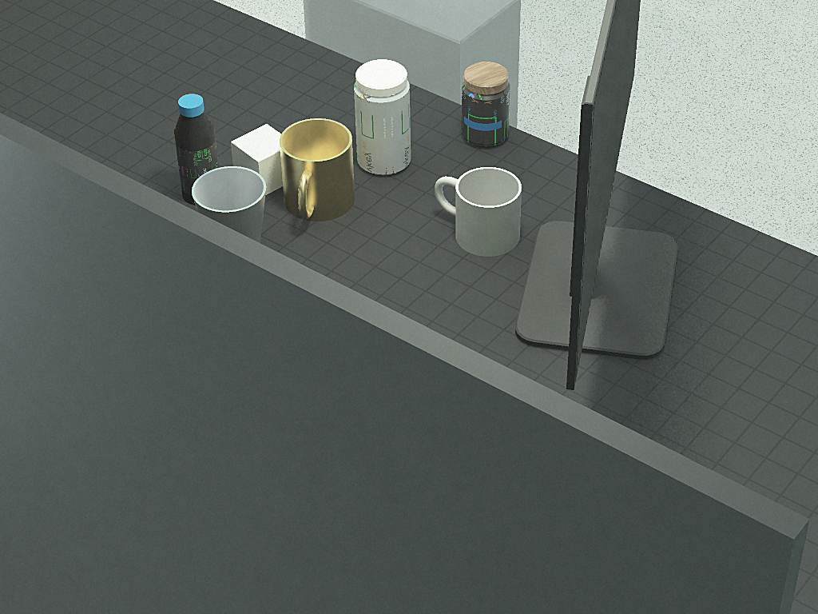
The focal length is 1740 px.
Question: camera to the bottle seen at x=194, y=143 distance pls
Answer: about 2.10 m

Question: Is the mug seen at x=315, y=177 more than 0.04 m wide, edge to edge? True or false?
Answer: true

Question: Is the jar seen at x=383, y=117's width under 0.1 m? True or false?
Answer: true

